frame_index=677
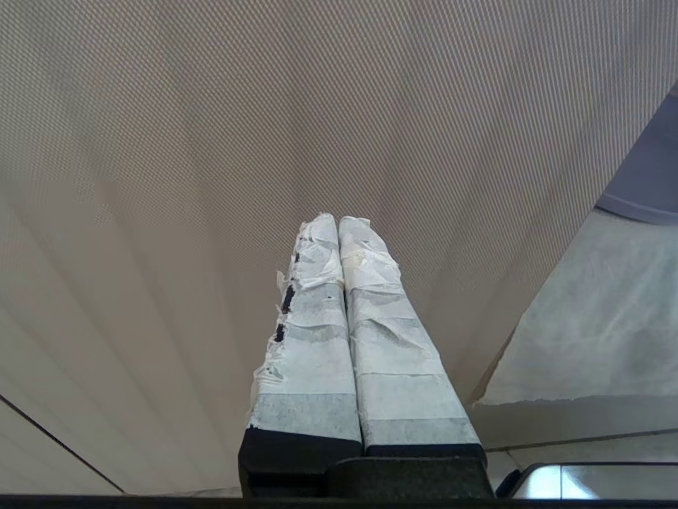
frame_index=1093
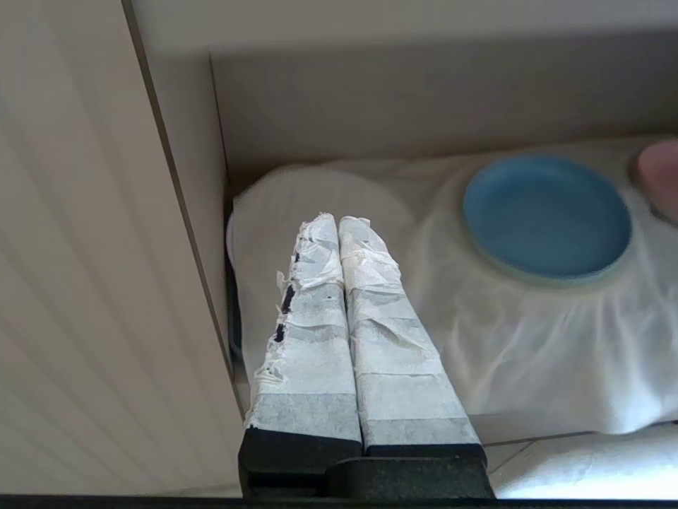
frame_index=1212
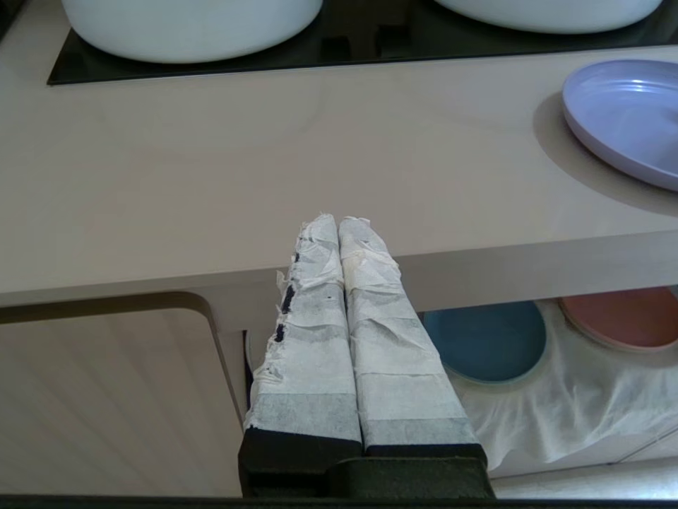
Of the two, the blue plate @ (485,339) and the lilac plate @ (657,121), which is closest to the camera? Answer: The lilac plate.
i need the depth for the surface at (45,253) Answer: 33.5 cm.
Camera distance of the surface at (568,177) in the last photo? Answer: 42.4 cm.
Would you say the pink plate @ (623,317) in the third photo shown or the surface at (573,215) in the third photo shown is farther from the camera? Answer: The pink plate @ (623,317) in the third photo shown.
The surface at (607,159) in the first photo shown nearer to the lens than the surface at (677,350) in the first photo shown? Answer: Yes.
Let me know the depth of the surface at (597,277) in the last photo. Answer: 43.7 cm.
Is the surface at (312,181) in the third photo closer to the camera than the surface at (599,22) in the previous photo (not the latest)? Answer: No.
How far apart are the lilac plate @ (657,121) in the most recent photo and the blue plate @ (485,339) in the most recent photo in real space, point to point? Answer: 42.7 cm.
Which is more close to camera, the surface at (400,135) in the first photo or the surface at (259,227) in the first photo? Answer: The surface at (400,135) in the first photo.
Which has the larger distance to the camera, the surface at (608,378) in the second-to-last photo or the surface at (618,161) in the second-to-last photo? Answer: The surface at (618,161) in the second-to-last photo.
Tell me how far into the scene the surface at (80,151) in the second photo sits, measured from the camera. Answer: 24.2 cm.
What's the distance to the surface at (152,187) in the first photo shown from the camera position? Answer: 21.4 cm.
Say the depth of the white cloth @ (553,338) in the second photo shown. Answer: 57.2 cm.
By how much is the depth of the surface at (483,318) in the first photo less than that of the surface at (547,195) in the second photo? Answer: 30.5 cm.
